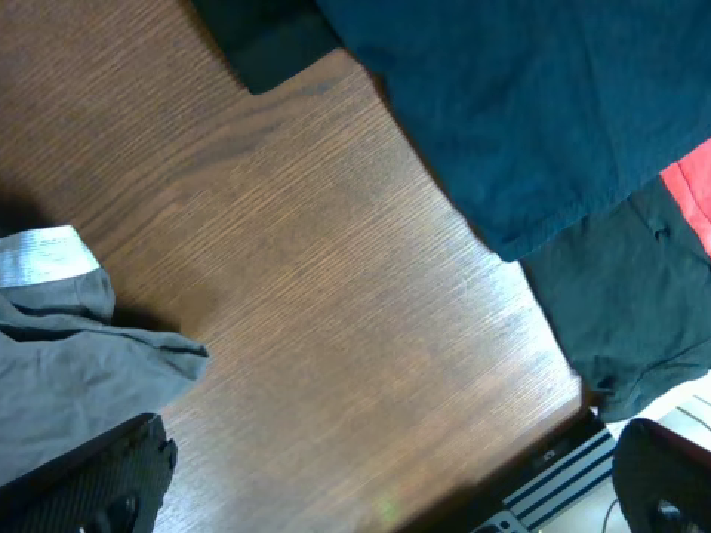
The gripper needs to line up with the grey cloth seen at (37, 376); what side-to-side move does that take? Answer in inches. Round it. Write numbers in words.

Seven inches to the left

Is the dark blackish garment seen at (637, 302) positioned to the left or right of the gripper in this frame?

Right

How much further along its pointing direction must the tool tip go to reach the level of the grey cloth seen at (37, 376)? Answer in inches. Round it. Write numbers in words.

Five inches

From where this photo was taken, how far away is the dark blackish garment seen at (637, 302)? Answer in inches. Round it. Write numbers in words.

Thirteen inches

